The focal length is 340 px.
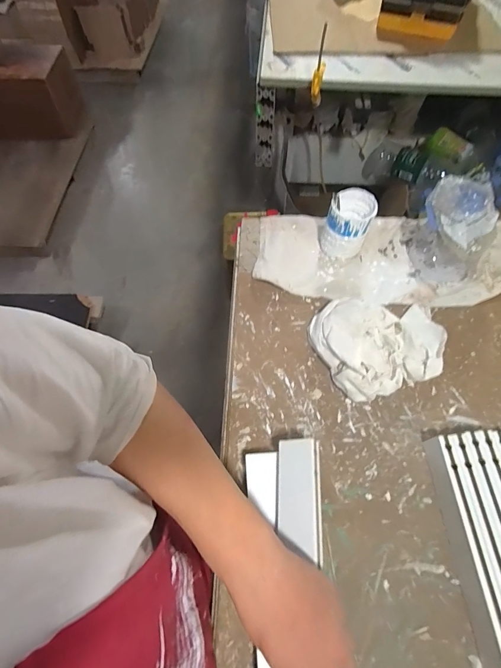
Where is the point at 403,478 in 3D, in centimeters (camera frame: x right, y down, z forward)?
(18.0, 17.0, 40.0)

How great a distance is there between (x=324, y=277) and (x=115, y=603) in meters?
0.456

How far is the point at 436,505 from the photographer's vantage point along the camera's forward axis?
38.6 centimetres

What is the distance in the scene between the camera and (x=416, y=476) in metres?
0.401

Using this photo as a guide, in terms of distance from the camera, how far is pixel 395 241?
566mm

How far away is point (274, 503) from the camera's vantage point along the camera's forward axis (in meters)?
0.350

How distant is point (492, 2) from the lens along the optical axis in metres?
1.041

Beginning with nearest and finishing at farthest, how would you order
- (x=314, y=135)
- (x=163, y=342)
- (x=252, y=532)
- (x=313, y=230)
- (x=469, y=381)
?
(x=252, y=532)
(x=469, y=381)
(x=313, y=230)
(x=314, y=135)
(x=163, y=342)

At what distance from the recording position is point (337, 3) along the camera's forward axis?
103.1 centimetres

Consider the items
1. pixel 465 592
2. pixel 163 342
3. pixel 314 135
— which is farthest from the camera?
pixel 163 342

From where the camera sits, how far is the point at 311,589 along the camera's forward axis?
26.7cm

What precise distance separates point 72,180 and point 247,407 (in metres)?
2.207

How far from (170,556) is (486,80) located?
47.68 inches

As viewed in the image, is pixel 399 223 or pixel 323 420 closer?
pixel 323 420

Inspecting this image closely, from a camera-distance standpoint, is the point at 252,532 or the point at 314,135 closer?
the point at 252,532

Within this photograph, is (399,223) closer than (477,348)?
No

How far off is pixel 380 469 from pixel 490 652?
184mm

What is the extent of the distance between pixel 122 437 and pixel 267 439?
0.205 meters

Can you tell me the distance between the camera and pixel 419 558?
364 millimetres

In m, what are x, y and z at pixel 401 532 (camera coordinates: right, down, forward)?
(0.166, 0.218, 0.374)

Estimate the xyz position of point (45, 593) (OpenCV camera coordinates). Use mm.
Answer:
(-87, 110, 145)

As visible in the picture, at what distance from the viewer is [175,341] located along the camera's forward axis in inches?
62.05

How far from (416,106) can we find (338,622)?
1.471m
